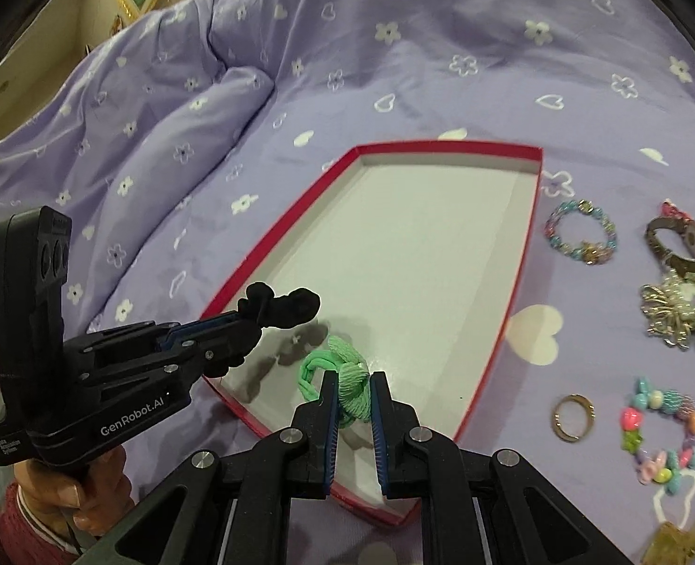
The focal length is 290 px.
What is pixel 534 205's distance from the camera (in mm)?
160

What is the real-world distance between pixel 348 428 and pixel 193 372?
0.087m

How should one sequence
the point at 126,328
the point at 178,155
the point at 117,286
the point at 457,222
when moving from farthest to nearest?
the point at 178,155 > the point at 117,286 > the point at 457,222 > the point at 126,328

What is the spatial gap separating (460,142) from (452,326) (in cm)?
19.0

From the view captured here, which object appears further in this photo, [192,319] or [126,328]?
[192,319]

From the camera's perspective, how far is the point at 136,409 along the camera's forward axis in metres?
0.086

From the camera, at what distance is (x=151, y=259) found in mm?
421

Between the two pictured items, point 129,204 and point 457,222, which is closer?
point 457,222

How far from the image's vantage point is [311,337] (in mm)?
196

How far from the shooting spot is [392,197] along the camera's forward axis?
0.266m

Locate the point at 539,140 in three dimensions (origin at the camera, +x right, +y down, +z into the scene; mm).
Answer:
(198, -152, 227)

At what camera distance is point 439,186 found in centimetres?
25.2

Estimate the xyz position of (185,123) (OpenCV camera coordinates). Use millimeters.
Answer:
(-350, -351, 489)

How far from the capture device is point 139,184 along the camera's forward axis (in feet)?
1.477

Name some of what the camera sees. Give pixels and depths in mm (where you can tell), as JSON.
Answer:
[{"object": "pearl brooch", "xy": [669, 311]}, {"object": "red-rimmed box", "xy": [470, 264], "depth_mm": 183}, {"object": "beaded bracelet", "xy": [580, 238]}, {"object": "gold ring", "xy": [570, 417]}, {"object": "green hair tie", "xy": [340, 368]}, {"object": "black scrunchie", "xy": [284, 304], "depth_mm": 168}]

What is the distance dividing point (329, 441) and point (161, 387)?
0.254 feet

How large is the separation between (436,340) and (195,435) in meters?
0.175

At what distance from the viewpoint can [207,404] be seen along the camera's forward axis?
0.597 feet
